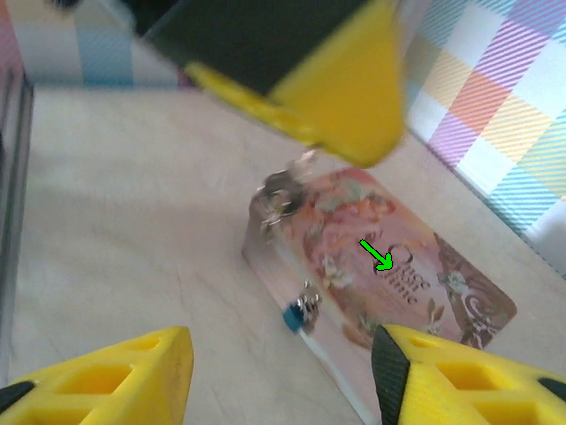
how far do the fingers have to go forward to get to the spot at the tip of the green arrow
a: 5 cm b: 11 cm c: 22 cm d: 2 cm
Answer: c: 22 cm
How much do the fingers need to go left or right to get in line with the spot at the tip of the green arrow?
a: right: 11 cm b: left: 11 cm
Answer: a: right: 11 cm
